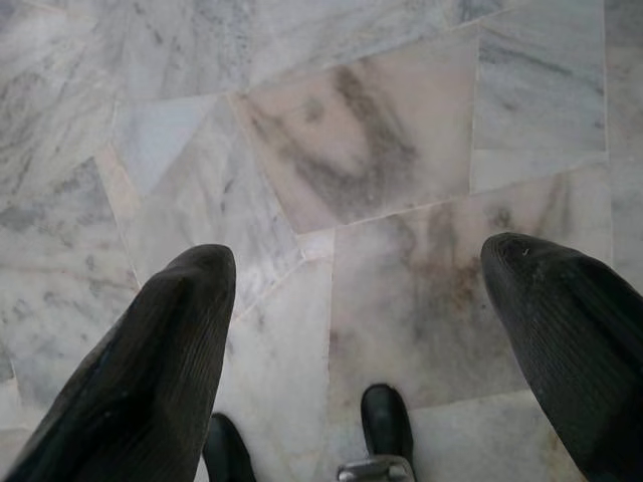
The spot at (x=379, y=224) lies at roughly 71.4 cm from the camera.
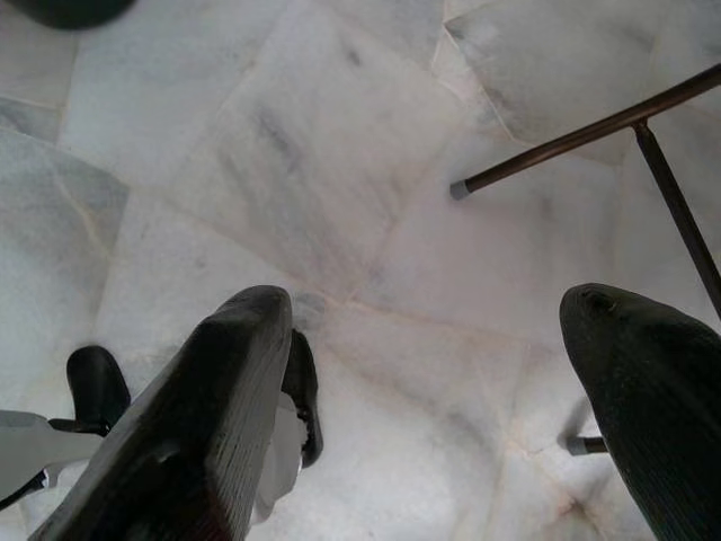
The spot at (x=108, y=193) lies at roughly 68.8 cm from the camera.
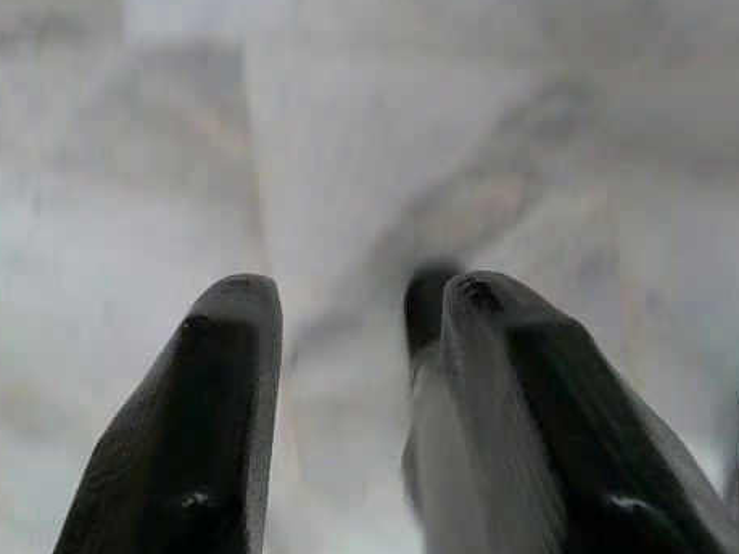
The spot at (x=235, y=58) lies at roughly 66.1 cm from the camera.
